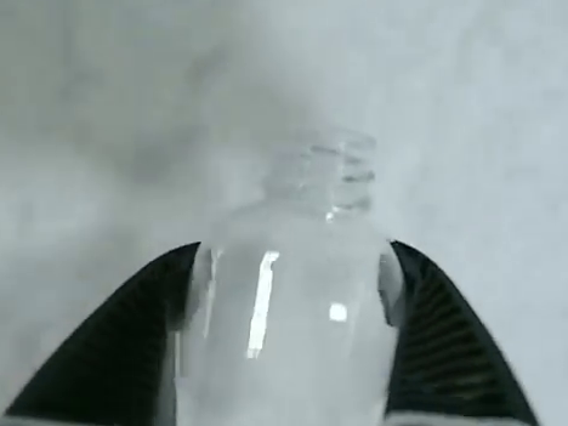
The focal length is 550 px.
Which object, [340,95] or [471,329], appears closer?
[471,329]

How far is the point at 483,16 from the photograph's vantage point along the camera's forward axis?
0.467 feet

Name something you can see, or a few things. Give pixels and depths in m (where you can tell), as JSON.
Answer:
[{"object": "white table", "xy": [63, 57], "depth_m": 0.133}, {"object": "clear plastic bottle", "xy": [283, 348]}]

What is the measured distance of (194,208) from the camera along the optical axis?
0.148 meters

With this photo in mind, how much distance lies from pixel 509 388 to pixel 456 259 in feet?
0.253

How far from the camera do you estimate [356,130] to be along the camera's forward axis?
0.147 metres

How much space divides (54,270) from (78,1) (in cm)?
7.0

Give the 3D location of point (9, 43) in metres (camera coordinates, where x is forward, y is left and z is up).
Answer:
(0.131, 0.066, 0.041)

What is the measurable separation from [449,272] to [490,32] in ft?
0.224

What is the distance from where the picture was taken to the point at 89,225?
0.146 m

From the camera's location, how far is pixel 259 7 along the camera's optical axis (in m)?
0.135

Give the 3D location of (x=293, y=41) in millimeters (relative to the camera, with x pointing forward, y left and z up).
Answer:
(139, -2, 44)

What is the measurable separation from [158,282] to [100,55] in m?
0.059

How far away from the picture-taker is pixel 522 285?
16.7cm

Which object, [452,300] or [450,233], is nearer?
[452,300]

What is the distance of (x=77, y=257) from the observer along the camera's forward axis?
0.149 metres

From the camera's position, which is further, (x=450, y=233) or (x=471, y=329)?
(x=450, y=233)

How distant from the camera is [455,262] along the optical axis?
162mm
